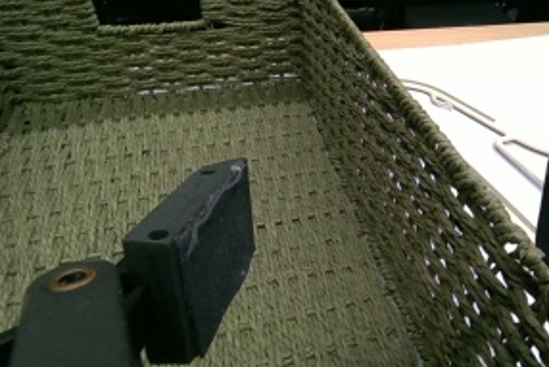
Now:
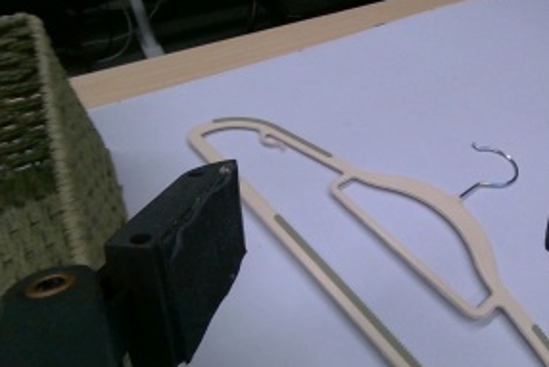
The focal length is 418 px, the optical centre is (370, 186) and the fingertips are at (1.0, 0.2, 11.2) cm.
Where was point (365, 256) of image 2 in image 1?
[528, 196]
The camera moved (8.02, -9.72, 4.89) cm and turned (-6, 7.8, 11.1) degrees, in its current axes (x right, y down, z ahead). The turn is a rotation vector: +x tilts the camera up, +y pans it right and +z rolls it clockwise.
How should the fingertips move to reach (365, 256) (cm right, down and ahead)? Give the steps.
In image 1: (528, 196)
Lens distortion: small
With the camera's turn undone = (528, 196) rotated by (6, -7.8, -11.1) degrees = (462, 129)
Disparity in y = 129 - 256 = -127 px
Pixels from centre = 129 - 186 = -57 px
Depth = (focal length * move down - pixels from centre * move ahead) / disparity = (418 * (-9.72) - (-57) * 4.89) / (-127) = (-4062.96 - (-278.73)) / (-127) = -3784.23 / (-127) = 29.8 cm
Right of the camera = (x - centre x) * depth / focal length = (365 - 370) * 29.8 / 418 = -0.4 cm
Down from the camera = (y - centre y) * depth / focal length = (256 - 186) * 29.8 / 418 = 5.0 cm
From the fingertips = (right, down, depth) - fingertips = (-0.4, 5.0, 29.8) - (1.0, 0.2, 11.2) = (-1.4, 4.8, 18.6) cm
If I closed now, would that point be between the fingertips? no
